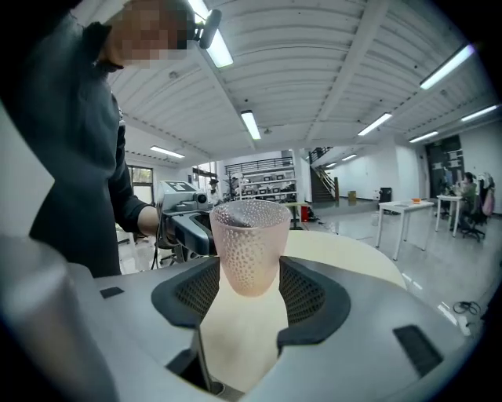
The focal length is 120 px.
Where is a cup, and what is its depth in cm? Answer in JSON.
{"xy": [249, 243], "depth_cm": 9.3}
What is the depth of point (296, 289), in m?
0.08
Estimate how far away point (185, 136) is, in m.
2.95
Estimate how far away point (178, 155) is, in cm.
343.6
